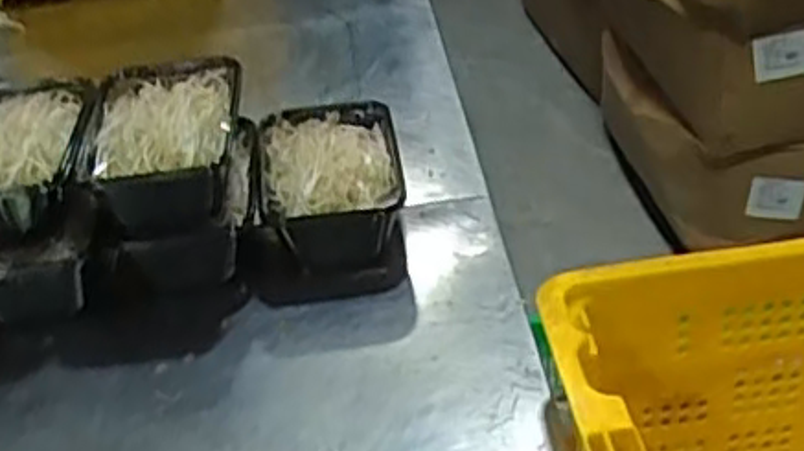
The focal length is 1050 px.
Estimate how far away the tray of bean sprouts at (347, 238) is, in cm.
92.2
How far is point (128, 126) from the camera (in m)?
0.837
